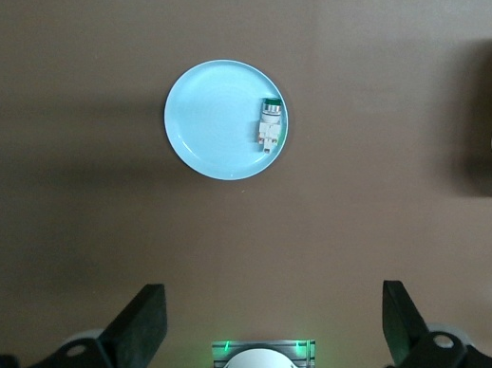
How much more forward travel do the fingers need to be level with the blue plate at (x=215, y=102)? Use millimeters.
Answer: 404mm
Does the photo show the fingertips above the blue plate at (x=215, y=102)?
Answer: no
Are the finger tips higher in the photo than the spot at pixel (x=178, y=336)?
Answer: yes
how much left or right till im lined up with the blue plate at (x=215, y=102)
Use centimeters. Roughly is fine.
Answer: 12cm to the left
